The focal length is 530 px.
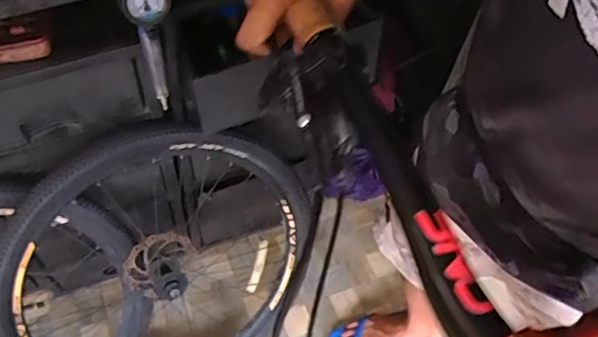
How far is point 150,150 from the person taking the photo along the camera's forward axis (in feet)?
2.90

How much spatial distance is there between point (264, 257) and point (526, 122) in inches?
32.57

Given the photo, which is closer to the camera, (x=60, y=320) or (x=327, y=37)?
(x=327, y=37)

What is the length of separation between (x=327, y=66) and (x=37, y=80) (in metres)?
0.52

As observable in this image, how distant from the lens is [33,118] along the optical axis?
787 mm

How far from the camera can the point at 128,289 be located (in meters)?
1.05

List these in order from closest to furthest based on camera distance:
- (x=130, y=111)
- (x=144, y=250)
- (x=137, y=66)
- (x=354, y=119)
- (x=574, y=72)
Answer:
(x=574, y=72) → (x=354, y=119) → (x=137, y=66) → (x=130, y=111) → (x=144, y=250)

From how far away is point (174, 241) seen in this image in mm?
1055

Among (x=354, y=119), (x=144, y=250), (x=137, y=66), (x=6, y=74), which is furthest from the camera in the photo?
(x=144, y=250)

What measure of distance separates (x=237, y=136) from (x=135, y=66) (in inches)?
9.18

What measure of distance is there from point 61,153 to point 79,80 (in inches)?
7.20

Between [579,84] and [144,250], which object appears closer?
[579,84]

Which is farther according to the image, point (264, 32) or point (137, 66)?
point (137, 66)

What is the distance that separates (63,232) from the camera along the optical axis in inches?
36.93

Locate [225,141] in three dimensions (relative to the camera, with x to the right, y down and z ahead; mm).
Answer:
(-133, -49, 937)

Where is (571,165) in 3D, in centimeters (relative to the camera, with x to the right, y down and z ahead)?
(16.9, -0.3, 36.4)

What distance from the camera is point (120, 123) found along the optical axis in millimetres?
872

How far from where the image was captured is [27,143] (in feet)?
2.70

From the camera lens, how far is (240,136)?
94.4 centimetres

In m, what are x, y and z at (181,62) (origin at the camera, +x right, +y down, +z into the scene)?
(-0.208, -0.187, 0.918)

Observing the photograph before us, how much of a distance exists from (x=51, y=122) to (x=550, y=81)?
73.4 cm

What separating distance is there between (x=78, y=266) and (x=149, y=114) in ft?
1.85

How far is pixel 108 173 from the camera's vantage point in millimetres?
865
